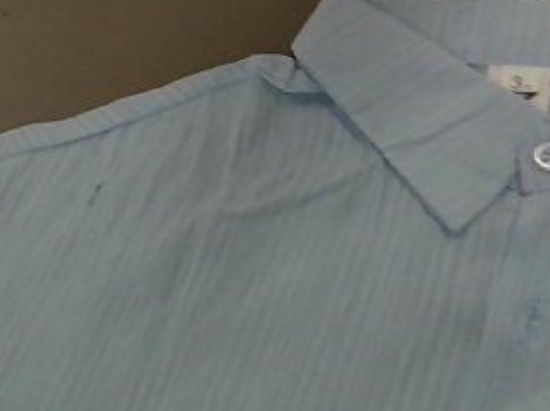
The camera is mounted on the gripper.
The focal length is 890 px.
Determine whether the surface at column 256, row 173 is positioned at a distance of less than 60 centimeters from the camera. -> Yes
What's the distance to the surface at column 366, row 352 from the camera position, in centimetres? -> 34.3 centimeters
In this picture, how far from the camera is the surface at column 191, row 171, in centimetres? -> 40.5 centimeters
What's the z-distance of the surface at column 543, row 383 from the camera, in centimetres? -> 32.4 centimeters
I want to know how far the surface at column 522, row 285 is from the camera. (Unit: centimetres) -> 34.4 centimeters
